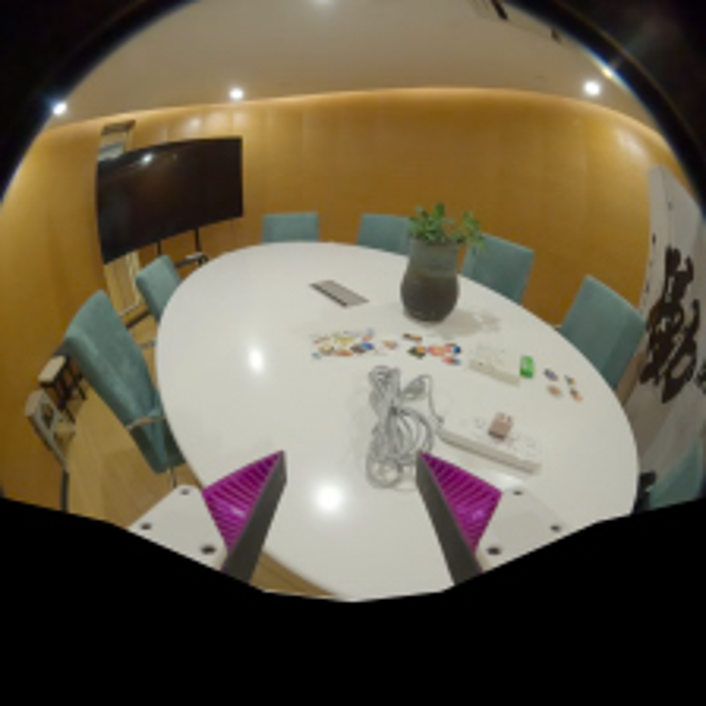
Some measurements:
Query: Estimate depth: the wooden wall at 379,159. I need it in m.
Result: approximately 2.73 meters
Query: As seen in the photo, which lies farther from the camera: point 209,206 or the white power strip at 490,442?
Result: point 209,206
Query: quick check: point 219,200 or point 486,300 closer to cam?
Result: point 486,300
Query: Report the depth value at point 471,184. I need it in m.
Result: approximately 2.39 meters
Query: dist point 392,152 to the white power strip at 490,442 in m?
Result: approximately 3.36 meters
